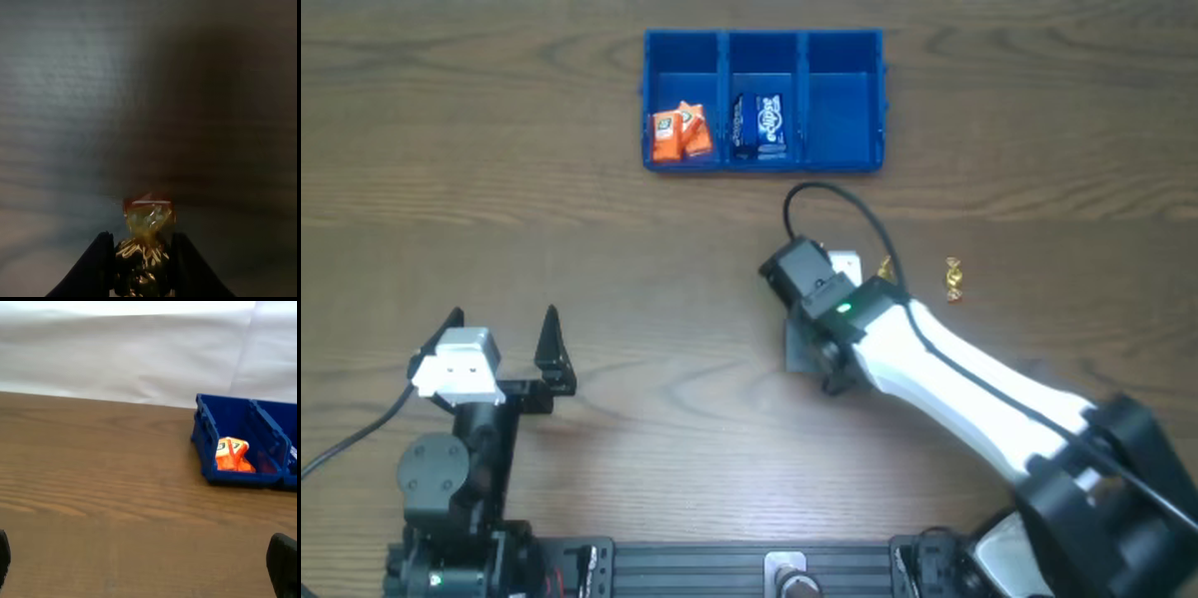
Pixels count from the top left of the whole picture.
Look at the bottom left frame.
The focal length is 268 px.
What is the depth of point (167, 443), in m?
0.479
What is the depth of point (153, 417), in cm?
56.0
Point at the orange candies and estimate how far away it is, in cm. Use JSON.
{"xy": [232, 456], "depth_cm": 38.6}
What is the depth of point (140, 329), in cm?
52.5
